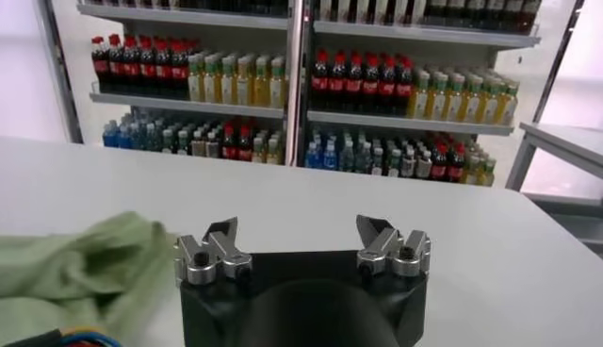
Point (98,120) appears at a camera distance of 86.5 in.
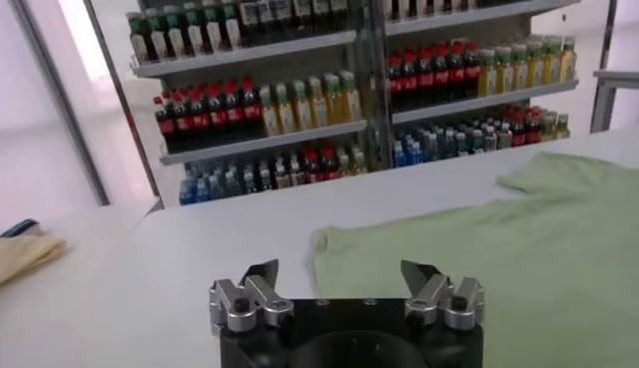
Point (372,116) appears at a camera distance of 53.2 in.
